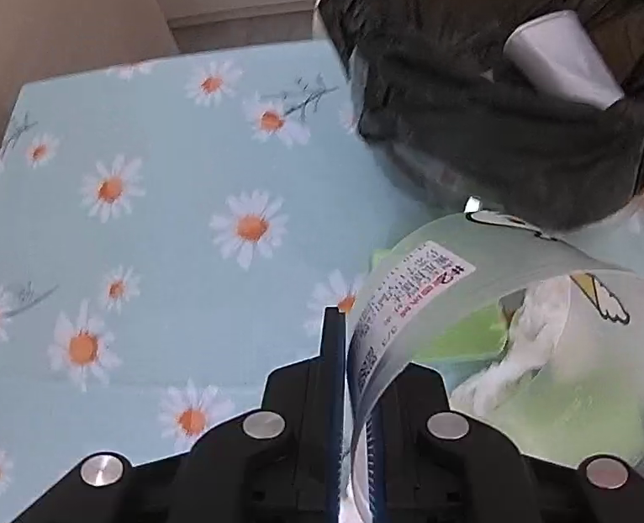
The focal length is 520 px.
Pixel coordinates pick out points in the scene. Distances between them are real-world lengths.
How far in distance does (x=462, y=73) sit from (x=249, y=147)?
24.4cm

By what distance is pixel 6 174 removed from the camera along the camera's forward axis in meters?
0.43

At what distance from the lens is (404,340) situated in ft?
0.32

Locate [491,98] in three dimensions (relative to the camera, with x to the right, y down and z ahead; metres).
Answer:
(0.071, -0.068, 0.203)

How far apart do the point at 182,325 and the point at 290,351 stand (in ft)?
0.27

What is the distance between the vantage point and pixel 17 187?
1.386ft

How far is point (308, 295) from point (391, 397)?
0.27 meters

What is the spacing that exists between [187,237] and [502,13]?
315 mm

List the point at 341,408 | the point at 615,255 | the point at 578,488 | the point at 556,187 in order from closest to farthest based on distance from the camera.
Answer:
the point at 578,488
the point at 341,408
the point at 556,187
the point at 615,255

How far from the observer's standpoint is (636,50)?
324 millimetres

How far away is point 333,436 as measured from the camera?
0.08m

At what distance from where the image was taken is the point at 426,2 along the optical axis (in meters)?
0.36

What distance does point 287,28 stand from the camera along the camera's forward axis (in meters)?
1.46

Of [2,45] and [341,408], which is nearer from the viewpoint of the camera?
[341,408]

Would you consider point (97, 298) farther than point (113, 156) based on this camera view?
No

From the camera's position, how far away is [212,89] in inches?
17.44

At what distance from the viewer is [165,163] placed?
416 millimetres

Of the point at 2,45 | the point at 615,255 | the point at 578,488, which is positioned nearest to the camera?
the point at 578,488

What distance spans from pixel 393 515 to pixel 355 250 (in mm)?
305

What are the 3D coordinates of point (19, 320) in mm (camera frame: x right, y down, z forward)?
(-247, 55, 372)

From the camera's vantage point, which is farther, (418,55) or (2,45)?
(2,45)

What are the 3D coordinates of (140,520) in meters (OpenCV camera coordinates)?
(-0.029, 0.042, 0.072)

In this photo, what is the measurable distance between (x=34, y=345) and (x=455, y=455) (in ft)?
1.25
